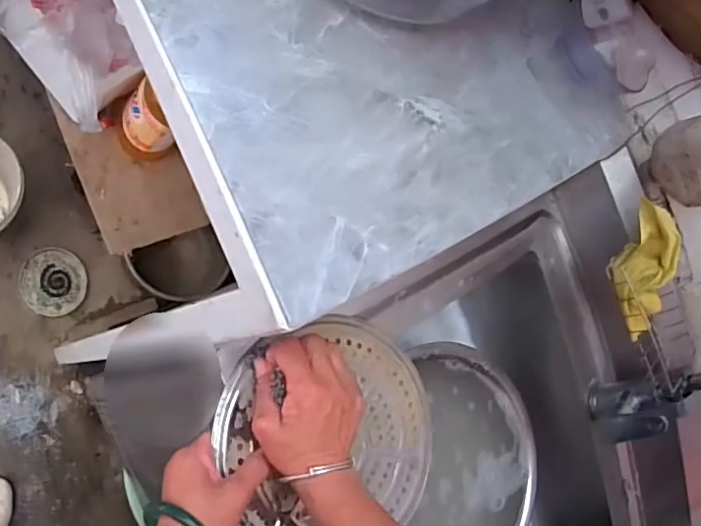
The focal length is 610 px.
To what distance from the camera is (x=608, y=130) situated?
2.285 feet

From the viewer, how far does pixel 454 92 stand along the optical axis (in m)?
0.52

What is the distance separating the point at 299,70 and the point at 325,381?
0.24m

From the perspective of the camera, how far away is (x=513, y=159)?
55.2cm

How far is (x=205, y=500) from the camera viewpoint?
429 millimetres

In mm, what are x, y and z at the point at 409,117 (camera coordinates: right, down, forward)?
(51, -116, 477)

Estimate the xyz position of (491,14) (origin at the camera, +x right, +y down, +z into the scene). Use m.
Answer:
(0.160, -0.257, 0.589)

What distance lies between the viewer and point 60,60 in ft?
2.18

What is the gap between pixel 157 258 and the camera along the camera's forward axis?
113.8 centimetres

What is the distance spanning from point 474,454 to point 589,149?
16.51 inches

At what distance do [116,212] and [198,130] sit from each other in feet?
1.77

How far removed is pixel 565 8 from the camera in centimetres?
70.3

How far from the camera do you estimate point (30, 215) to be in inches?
44.69

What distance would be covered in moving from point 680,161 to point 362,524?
54.0cm

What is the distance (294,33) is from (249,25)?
0.122ft

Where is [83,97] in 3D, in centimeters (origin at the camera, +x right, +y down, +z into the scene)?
(-32.3, -21.1, 67.5)

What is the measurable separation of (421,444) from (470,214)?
0.806ft

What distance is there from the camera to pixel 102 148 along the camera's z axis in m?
0.84
